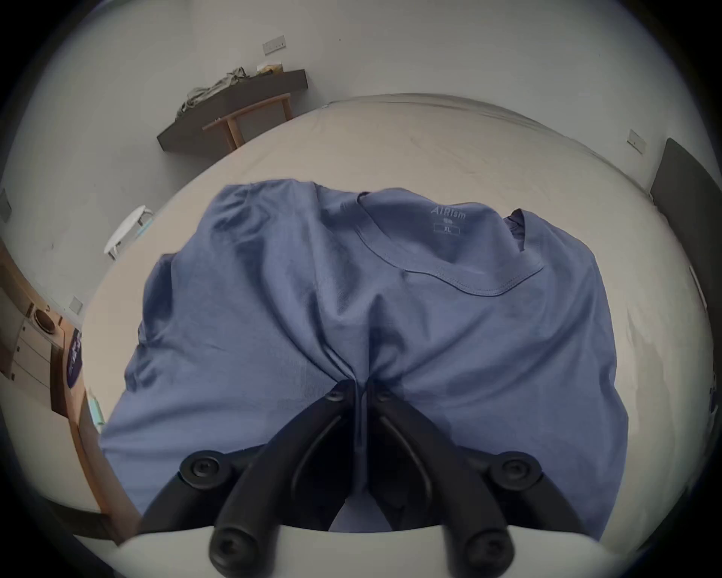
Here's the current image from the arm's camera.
Is the separation between the surface at (407, 128) and the camera under 10 inches?
=> no
How far off is the surface at (240, 417) from whoever took this picture?
=> 3.8 inches
Can you tell me whether the surface at (448, 245) or the surface at (337, 346) is closer to the camera?
=> the surface at (337, 346)
Tell me how far into the scene the surface at (443, 197) sits, measured from the camera.
=> 8.1 inches
Quick check: how far is the surface at (443, 197) from the surface at (448, 245)?
=> 3.6 inches
For this image, determine the depth of the surface at (288, 433).
=> 2.4 inches
What's the camera depth reading for the surface at (410, 401)?
=> 4.0 inches
